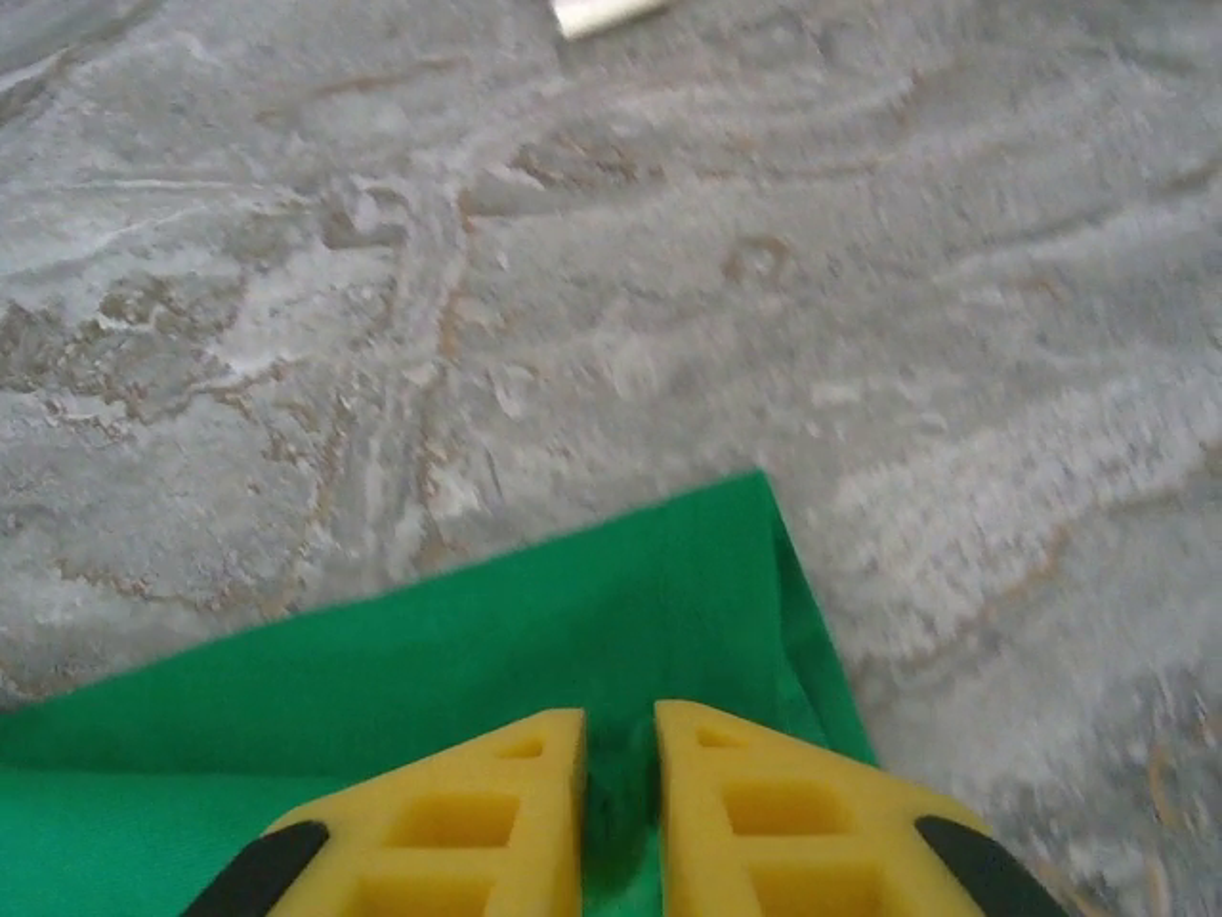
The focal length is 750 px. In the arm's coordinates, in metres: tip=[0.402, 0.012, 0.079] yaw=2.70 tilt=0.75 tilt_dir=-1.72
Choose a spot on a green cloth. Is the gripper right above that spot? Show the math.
Green cloth: at (138, 778)
Where the gripper would land: (700, 712)
Error right in the image ≈ -0.130 m
Error up in the image ≈ -0.014 m
Image right, in the arm's axes = (cos(yaw), sin(yaw)) = (cos(2.70), sin(2.70)) = (-0.904, 0.427)
Image up, in the arm's axes = (-sin(yaw), cos(yaw)) = (-0.427, -0.904)
Move = error right · image right + error up · image up = -0.130 · (-0.904, 0.427) + (-0.014) · (-0.427, -0.904) = (0.123, -0.043) m
Goal = tip + move = (0.402, 0.012) + (0.123, -0.043) = (0.525, -0.031) m
Distance to move = √(0.123² + (-0.043)²) = 0.130 m
Lined up (within 0.02 m)? 0.130 ≥ 0.02, so no
